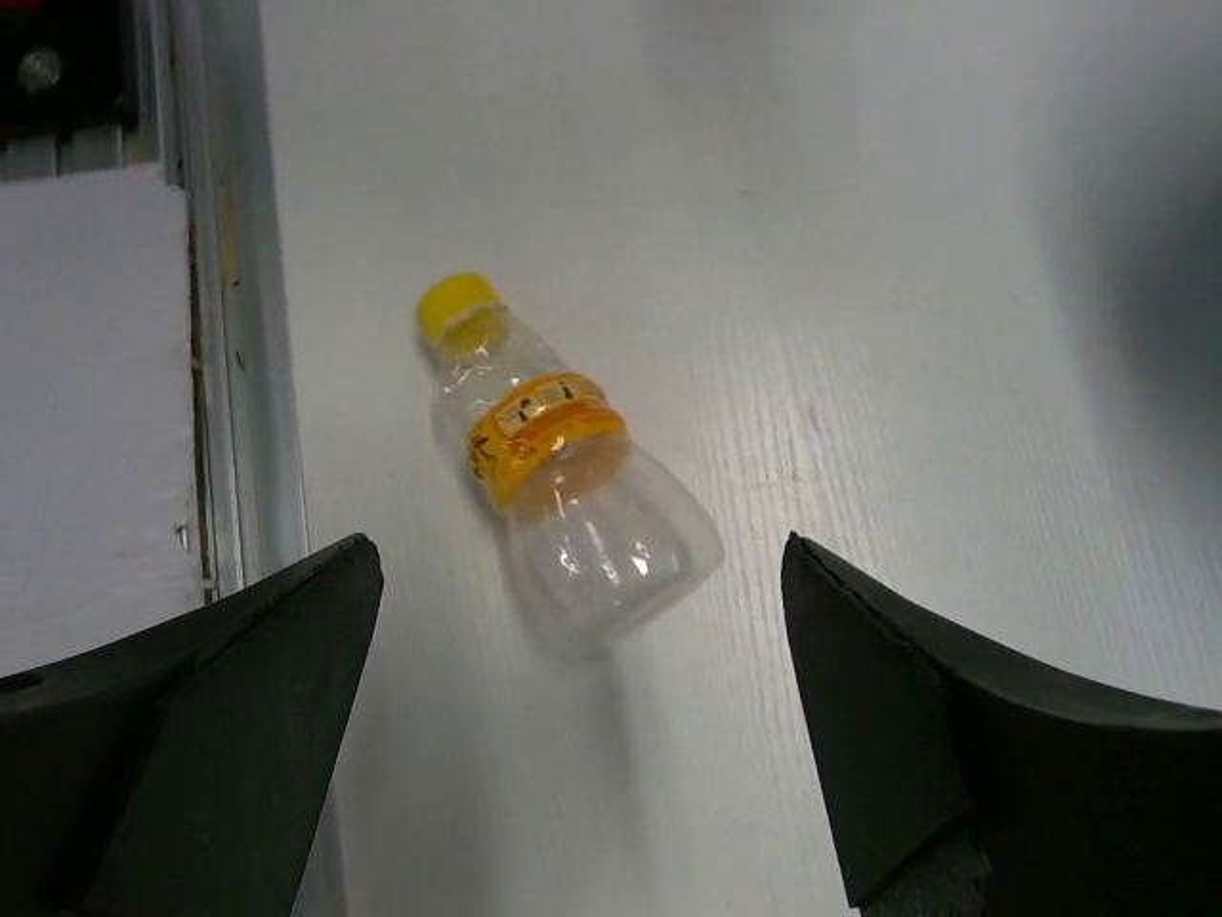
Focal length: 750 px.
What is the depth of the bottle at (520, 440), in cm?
28.6
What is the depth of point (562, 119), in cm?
32.9
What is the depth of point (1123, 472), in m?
0.295
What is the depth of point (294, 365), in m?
0.310
